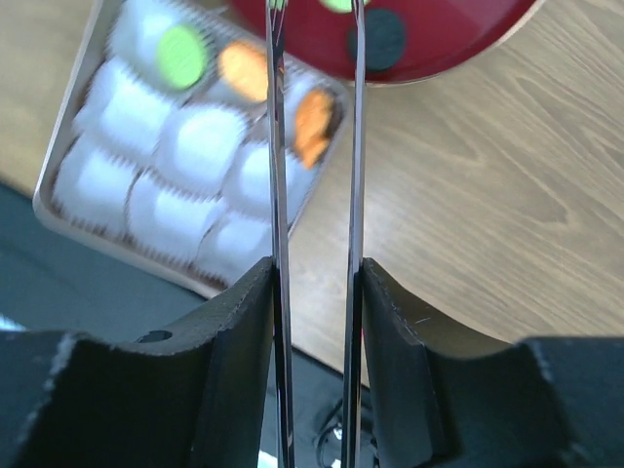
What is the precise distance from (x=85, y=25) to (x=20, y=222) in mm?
176

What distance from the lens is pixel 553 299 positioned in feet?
1.203

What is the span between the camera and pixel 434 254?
1.156ft

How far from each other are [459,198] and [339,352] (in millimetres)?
184

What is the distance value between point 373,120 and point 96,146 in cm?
22.7

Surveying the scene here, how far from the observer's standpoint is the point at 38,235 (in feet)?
1.099

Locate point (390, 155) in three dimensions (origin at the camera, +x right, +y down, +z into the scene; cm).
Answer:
(6.4, -7.0, 33.0)

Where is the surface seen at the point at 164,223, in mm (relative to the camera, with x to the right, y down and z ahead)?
(-129, -10, 323)

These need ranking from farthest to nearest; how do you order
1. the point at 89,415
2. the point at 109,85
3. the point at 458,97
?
1. the point at 458,97
2. the point at 109,85
3. the point at 89,415

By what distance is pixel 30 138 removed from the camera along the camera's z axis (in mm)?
319

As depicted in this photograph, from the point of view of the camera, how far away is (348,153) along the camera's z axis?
329 mm

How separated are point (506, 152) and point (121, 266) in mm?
359

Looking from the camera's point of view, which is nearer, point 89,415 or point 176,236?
point 89,415

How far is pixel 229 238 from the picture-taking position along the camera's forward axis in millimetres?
331

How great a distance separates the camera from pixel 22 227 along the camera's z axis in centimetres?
33.3

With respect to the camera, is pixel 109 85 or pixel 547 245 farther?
pixel 547 245

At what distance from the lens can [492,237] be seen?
1.148ft

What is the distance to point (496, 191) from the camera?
0.339 meters

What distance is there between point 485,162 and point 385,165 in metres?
0.088

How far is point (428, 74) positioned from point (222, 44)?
15.9 cm

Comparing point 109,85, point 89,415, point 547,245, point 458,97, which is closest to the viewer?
point 89,415

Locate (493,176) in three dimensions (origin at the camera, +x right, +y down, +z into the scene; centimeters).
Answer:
(15.7, -5.2, 33.6)

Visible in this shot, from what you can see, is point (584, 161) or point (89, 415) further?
point (584, 161)
